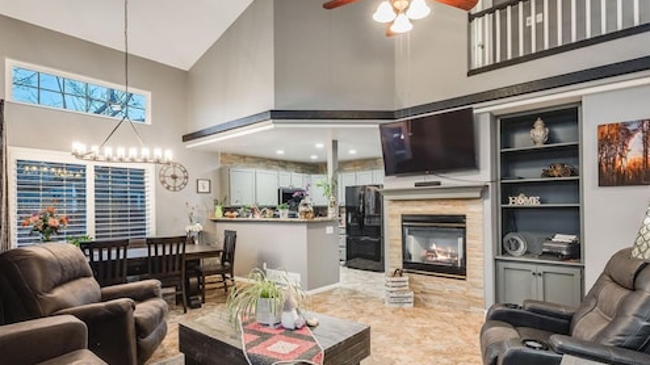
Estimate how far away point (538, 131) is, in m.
3.975
